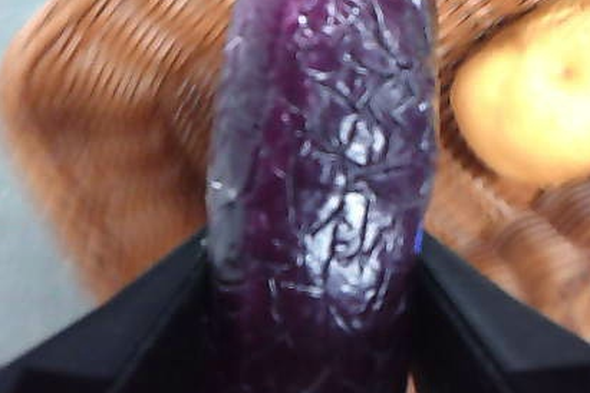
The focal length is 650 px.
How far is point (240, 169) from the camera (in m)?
0.09
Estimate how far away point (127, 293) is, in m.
0.08
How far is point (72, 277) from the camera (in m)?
0.43
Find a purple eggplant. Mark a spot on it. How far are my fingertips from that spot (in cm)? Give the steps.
Where the fingertips would meet: pixel (307, 240), depth ≈ 13.3 cm
Purple eggplant: pixel (320, 171), depth ≈ 8.5 cm
Forward = object depth − fingertip depth = 8.5 − 13.3 = -4.8 cm
Right of the fingertips ≈ 0.2 cm
Down from the fingertips ≈ -1.9 cm
Distance = √(forward² + right² + down²) = √((-4.8)² + 0.2² + (-1.9)²) = 5.2 cm
